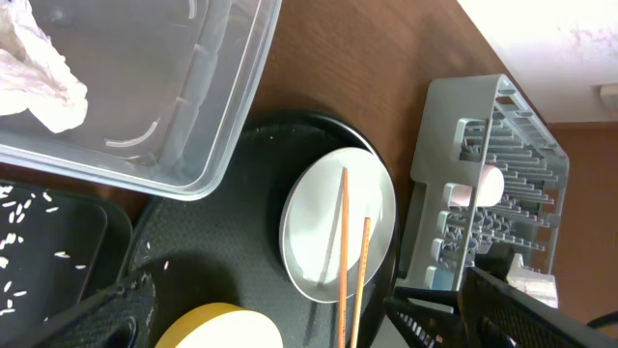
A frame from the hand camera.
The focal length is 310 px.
**Question:** How far to the side of the end effector does the white tissue at 42,88 lie? Use a full sentence.
**Answer:** The side offset from the fingertips to the white tissue at 42,88 works out to 141 mm left.

**Question:** how far forward along the gripper's axis is the white tissue at 42,88 relative to the finger tips
Use a full sentence.
**Answer:** The approach-axis offset between the TCP and the white tissue at 42,88 is 96 mm.

